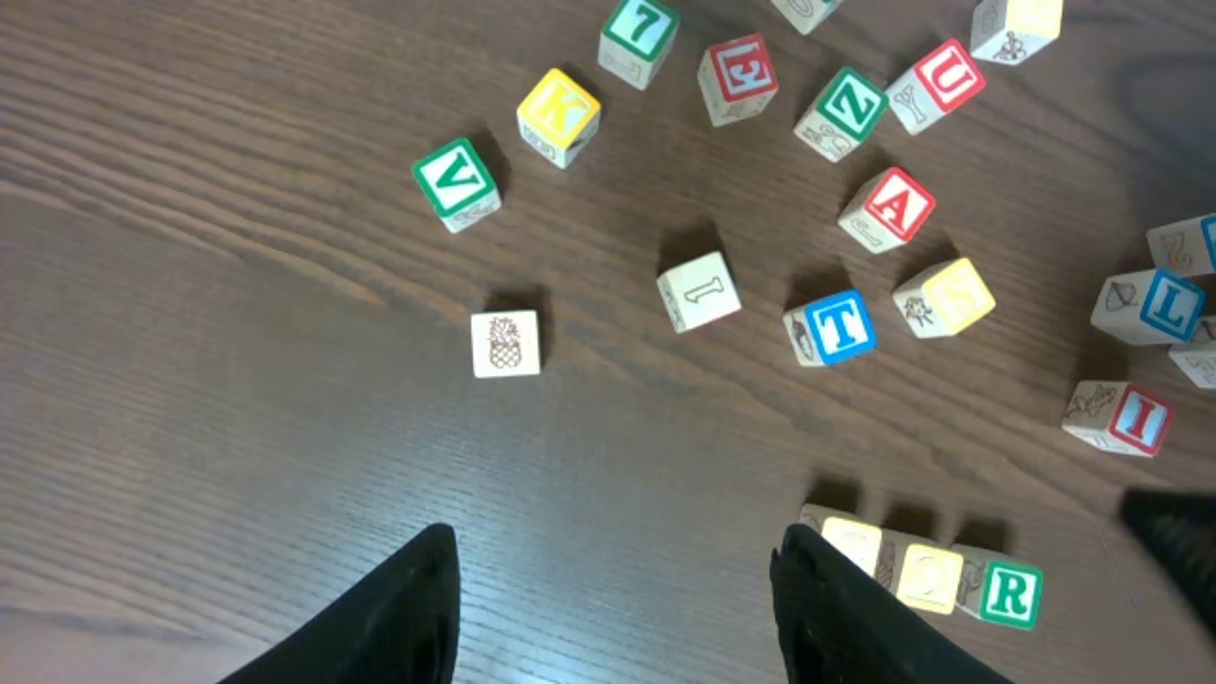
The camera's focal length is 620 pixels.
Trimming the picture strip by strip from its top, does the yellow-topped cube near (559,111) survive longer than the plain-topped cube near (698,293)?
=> no
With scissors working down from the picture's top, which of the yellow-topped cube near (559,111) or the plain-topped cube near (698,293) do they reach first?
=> the yellow-topped cube
